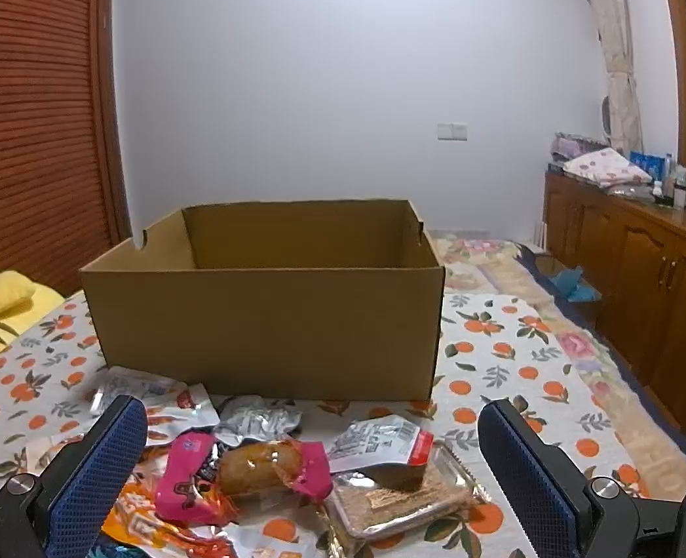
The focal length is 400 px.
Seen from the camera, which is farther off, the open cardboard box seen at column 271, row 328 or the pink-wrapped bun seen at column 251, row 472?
the open cardboard box

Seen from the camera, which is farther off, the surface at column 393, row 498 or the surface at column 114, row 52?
the surface at column 114, row 52

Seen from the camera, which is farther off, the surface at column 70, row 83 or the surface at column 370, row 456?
the surface at column 70, row 83

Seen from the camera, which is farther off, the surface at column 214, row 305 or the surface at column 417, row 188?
the surface at column 417, row 188

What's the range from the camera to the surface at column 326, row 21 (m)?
1.857 m

